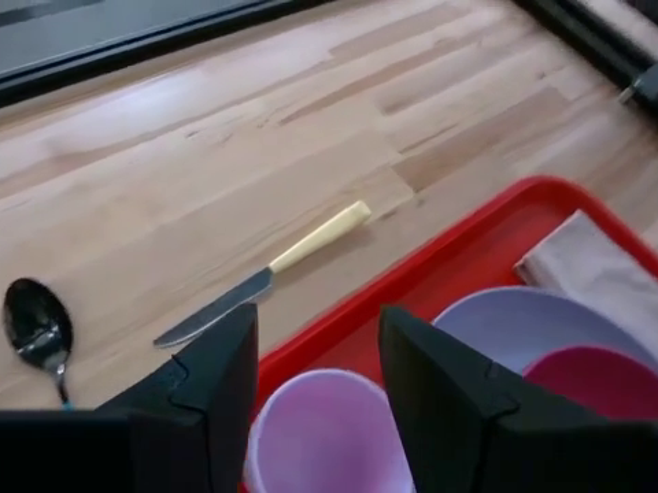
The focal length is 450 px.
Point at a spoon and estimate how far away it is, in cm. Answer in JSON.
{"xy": [39, 327], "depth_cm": 30.8}
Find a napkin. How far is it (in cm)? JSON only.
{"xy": [577, 264], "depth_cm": 41.6}
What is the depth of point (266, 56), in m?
0.498
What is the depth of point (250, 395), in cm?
9.1
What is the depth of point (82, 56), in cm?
43.5
